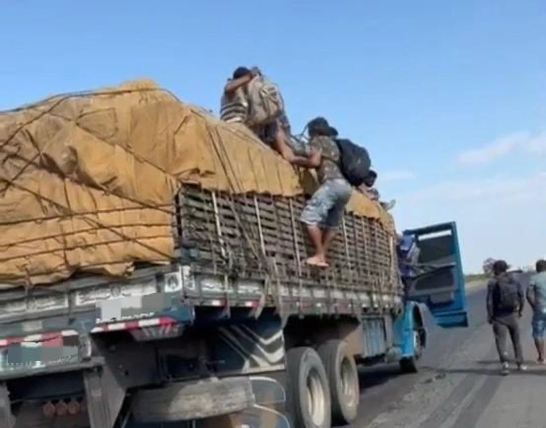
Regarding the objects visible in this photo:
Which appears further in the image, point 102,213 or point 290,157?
point 290,157

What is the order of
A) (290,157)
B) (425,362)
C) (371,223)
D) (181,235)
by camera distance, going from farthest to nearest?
1. (425,362)
2. (371,223)
3. (290,157)
4. (181,235)

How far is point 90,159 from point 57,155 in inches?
11.5

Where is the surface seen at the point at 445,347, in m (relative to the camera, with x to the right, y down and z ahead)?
(3.64, 2.82, 20.27)

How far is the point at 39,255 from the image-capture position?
7.14m

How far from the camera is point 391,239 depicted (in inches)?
595

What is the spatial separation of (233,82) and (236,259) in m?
4.01

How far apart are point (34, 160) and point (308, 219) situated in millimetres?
3489

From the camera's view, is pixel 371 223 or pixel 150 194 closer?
pixel 150 194

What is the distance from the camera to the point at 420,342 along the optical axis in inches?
647

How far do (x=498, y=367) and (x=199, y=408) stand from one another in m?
8.82

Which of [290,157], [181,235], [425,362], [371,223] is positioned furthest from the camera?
[425,362]

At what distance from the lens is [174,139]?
288 inches

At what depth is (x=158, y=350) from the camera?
7.67 meters

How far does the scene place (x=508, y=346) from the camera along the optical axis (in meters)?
17.8

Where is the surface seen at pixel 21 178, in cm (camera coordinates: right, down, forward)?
(-194, -27, 737)

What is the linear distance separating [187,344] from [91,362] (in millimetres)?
1236

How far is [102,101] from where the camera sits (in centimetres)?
734

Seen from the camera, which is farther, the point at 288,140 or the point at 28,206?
the point at 288,140

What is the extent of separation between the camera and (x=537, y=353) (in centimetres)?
1642

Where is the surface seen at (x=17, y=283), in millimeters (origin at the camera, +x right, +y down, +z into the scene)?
(-1920, 524, 7207)

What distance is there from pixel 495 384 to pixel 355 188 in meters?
3.25

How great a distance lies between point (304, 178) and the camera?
34.3 feet
